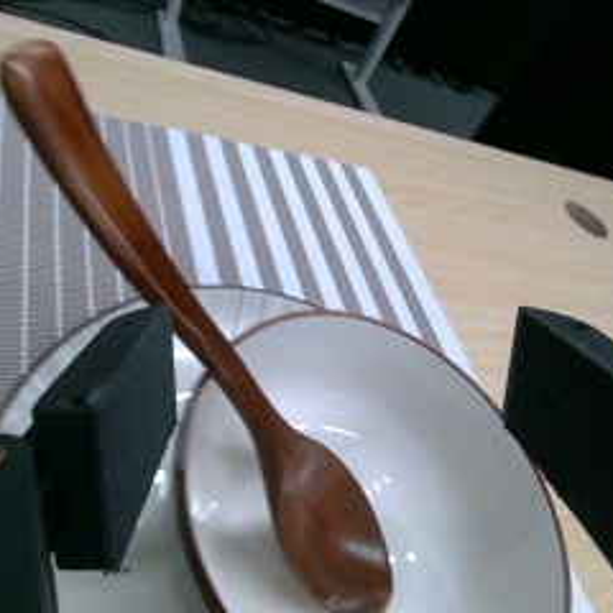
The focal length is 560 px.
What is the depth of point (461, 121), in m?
2.41
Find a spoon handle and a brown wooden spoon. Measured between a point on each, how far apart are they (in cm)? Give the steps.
Spoon handle: pixel (39, 88), depth ≈ 10.9 cm
Brown wooden spoon: pixel (325, 524), depth ≈ 15.8 cm
Difference across the image ≈ 12.1 cm
Depth difference = 15.8 - 10.9 = 4.9 cm
Total distance = √(difference across the image² + depth difference²) = √(12.1² + 4.9²) = 13.1 cm
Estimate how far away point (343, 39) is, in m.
2.40
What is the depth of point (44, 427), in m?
0.07
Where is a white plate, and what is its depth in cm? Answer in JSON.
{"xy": [366, 389], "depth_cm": 19.2}
